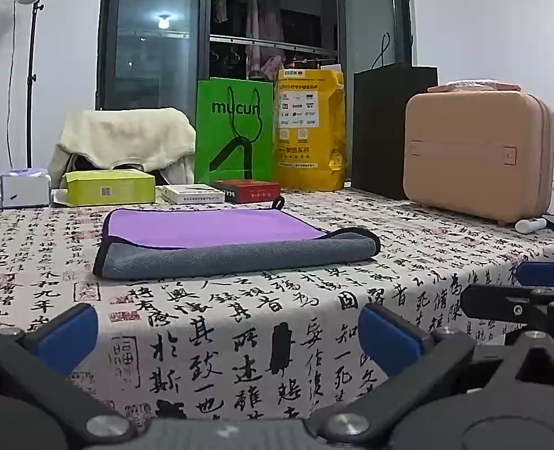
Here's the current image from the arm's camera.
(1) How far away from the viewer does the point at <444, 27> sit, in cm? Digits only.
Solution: 308.1
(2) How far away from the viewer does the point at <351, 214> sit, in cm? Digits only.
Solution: 72.7
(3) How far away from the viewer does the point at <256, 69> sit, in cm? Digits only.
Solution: 340.6
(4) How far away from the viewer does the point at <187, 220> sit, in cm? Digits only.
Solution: 59.6
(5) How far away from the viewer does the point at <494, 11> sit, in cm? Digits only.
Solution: 264.8
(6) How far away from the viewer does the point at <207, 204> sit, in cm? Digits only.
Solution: 77.9
